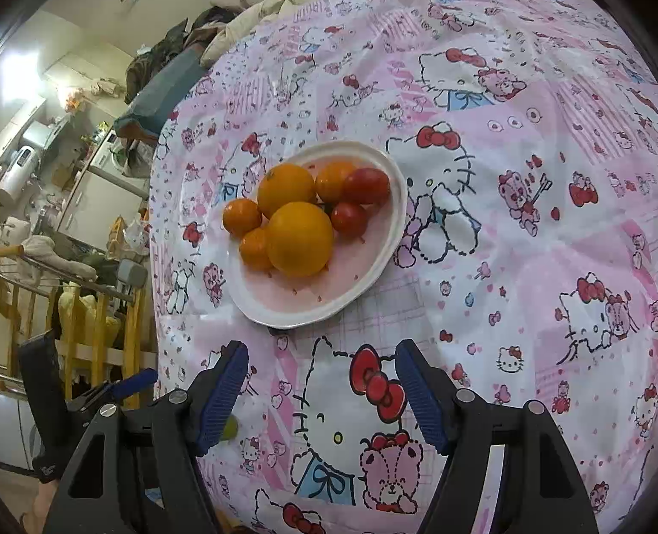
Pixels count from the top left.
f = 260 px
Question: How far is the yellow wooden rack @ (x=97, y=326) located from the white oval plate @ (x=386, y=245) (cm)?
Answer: approximately 170.0 centimeters

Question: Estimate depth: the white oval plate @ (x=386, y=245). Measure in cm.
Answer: approximately 18.4 centimeters

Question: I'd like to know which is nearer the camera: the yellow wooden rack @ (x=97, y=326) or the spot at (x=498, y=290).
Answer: the spot at (x=498, y=290)

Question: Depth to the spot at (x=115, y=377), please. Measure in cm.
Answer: approximately 124.1 centimeters

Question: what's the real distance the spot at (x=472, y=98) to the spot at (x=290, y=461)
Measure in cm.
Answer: approximately 37.5 centimeters

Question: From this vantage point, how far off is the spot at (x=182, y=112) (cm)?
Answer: approximately 41.8 centimeters

